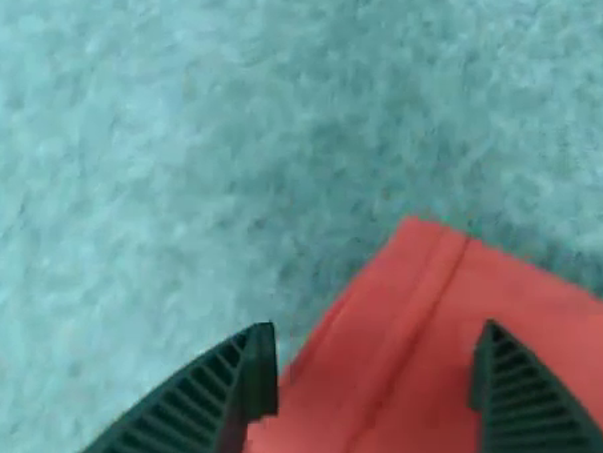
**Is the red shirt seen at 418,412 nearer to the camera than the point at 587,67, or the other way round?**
The red shirt seen at 418,412

